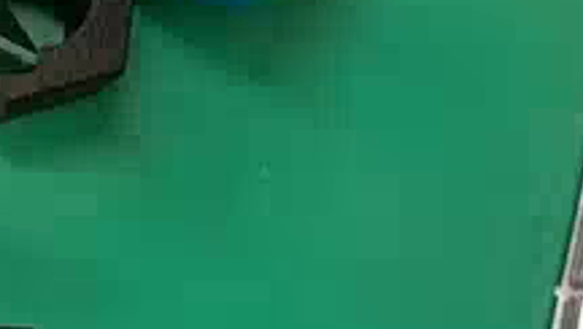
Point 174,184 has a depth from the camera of 301 mm.
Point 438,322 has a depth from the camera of 404 mm.
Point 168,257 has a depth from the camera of 296 mm.
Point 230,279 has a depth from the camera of 315 mm.
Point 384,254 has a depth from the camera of 379 mm.
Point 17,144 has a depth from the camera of 261 mm.
